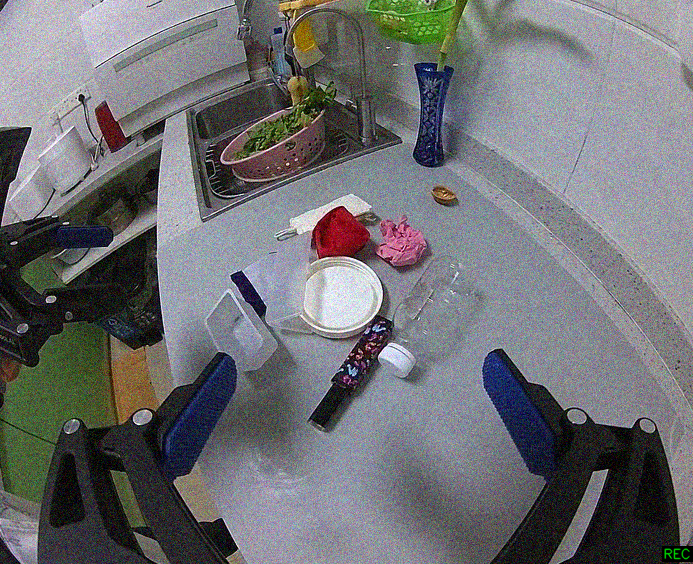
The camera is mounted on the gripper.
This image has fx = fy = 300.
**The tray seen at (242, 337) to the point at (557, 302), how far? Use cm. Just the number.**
38.3

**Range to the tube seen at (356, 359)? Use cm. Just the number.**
28.3

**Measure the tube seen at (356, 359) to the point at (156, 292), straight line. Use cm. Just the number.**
121.3

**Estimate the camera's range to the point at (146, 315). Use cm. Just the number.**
112.0

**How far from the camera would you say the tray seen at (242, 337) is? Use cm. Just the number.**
30.8

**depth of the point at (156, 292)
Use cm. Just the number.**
113.7

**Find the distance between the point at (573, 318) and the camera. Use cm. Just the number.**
29.4

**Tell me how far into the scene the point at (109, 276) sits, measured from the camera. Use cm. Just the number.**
103.4

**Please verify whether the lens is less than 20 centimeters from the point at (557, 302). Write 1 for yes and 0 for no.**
0

